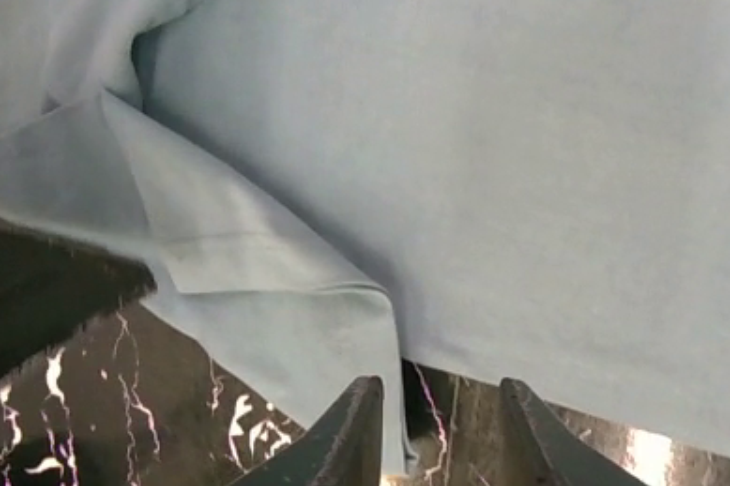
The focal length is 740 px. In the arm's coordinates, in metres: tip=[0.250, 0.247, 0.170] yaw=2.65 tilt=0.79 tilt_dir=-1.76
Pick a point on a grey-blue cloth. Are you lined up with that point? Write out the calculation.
Grey-blue cloth: pixel (646, 130)
Where the gripper would land, going straight down: (553, 303)
Offset right in the picture ≈ 0.035 m
Offset up in the picture ≈ 0.066 m
Picture right, in the arm's axes = (cos(yaw), sin(yaw)) = (cos(2.65), sin(2.65)) = (-0.882, 0.472)
Picture up, in the arm's axes = (-sin(yaw), cos(yaw)) = (-0.472, -0.882)
Move = offset right × picture right + offset up × picture up = 0.035 × (-0.882, 0.472) + 0.066 × (-0.472, -0.882) = (-0.062, -0.042) m
Goal = tip + move = (0.250, 0.247) + (-0.062, -0.042) = (0.188, 0.205) m
Distance to move = √((-0.062)² + (-0.042)²) = 0.075 m
Lined up (within 0.02 m)? 0.075 ≥ 0.02, so no
